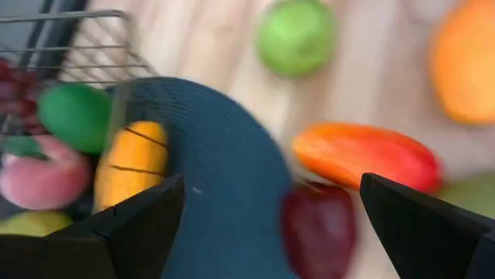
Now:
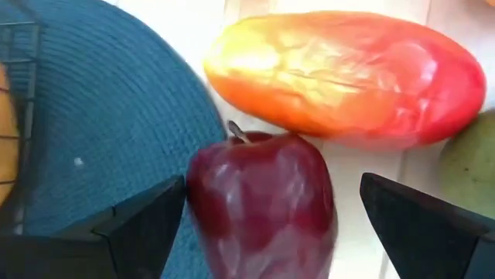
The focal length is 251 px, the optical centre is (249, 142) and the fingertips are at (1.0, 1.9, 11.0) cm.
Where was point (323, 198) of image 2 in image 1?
[354, 221]
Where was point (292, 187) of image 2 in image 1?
[339, 214]
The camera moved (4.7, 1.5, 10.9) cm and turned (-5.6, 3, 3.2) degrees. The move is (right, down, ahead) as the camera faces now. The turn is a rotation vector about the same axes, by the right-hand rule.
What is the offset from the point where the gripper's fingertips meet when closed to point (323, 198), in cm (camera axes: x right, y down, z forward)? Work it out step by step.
Match in image 1: (354, 221)
Lens distortion: small
With the camera's turn undone = (354, 221) rotated by (5.6, -3, -3.2) degrees = (340, 188)
Parallax in x = 340 − 323 = 17 px
Pixels from centre = 340 − 249 = 91 px
Depth = (focal length × move right − pixels from centre × move ahead) ÷ parallax = (251 × 4.7 − 91 × 10.9) ÷ 17 = (1179.7 − 991.9) ÷ 17 = 187.8 ÷ 17 = 11.0 cm
Right of the camera = (x − centre x) × depth ÷ focal length = (323 − 249) × 11.0 ÷ 251 = 3.2 cm
Down from the camera = (y − centre y) × depth ÷ focal length = (198 − 142) × 11.0 ÷ 251 = 2.5 cm
From the fingertips = (right, down, depth) − fingertips = (3.2, 2.5, 11.0) − (1.0, 1.9, 11.0) = (2.2, 0.6, 0.0) cm
Would closing now pinch that exact spot? maybe
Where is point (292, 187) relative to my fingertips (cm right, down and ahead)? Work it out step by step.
Match in image 1: (339, 214)
Lens distortion: small
With the camera's turn undone = (339, 214) rotated by (5.6, -3, -3.2) degrees = (326, 183)
Parallax in x = 326 − 292 = 34 px
Pixels from centre = 326 − 249 = 77 px
Depth = (focal length × move right − pixels from centre × move ahead) ÷ parallax = (251 × 4.7 − 77 × 10.9) ÷ 34 = (1179.7 − 839.3) ÷ 34 = 340.4 ÷ 34 = 10.0 cm
Right of the camera = (x − centre x) × depth ÷ focal length = (292 − 249) × 10.0 ÷ 251 = 1.7 cm
Down from the camera = (y − centre y) × depth ÷ focal length = (187 − 142) × 10.0 ÷ 251 = 1.8 cm
From the fingertips = (right, down, depth) − fingertips = (1.7, 1.8, 10.0) − (1.0, 1.9, 11.0) = (0.7, -0.1, -1.0) cm
Would closing now pinch that exact spot? yes
